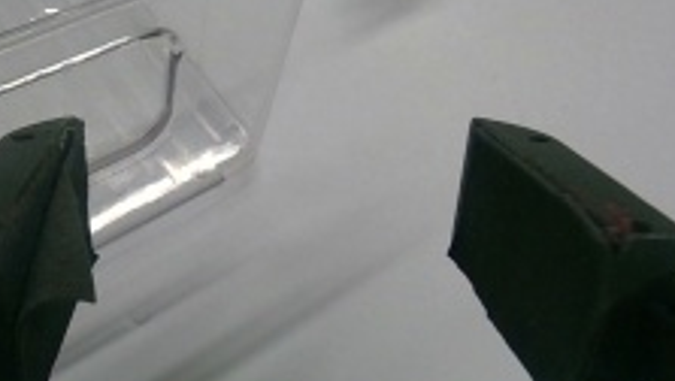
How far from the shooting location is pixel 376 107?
0.202 metres

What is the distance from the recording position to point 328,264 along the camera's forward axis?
17.1cm

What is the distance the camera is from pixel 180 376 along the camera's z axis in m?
0.145

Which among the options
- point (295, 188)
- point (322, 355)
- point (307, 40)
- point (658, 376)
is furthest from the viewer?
point (307, 40)

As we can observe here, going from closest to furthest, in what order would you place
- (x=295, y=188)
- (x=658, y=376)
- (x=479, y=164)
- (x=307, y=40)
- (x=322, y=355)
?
1. (x=658, y=376)
2. (x=479, y=164)
3. (x=322, y=355)
4. (x=295, y=188)
5. (x=307, y=40)

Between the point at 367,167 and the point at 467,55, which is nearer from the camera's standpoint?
the point at 367,167

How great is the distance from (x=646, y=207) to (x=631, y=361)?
0.019 meters

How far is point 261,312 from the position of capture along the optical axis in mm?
159

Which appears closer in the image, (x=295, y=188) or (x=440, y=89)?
(x=295, y=188)

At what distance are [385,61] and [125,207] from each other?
9.6 cm

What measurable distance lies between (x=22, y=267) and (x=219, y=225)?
91 millimetres

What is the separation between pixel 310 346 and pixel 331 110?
0.240ft

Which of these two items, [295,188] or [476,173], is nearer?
[476,173]

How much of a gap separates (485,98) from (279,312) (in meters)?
0.101

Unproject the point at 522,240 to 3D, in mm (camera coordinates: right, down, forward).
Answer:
(25, 7, 97)

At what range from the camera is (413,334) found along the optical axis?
16.7 cm

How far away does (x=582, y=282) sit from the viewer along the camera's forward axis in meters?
0.085

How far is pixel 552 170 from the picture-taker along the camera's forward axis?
0.312 ft

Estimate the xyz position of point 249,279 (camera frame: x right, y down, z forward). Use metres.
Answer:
(-0.022, 0.022, 0.162)

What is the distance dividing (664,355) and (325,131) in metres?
0.123

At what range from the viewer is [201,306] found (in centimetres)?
15.5

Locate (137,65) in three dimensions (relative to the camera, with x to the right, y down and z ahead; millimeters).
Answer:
(-58, -37, 186)

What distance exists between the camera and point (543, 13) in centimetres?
24.4
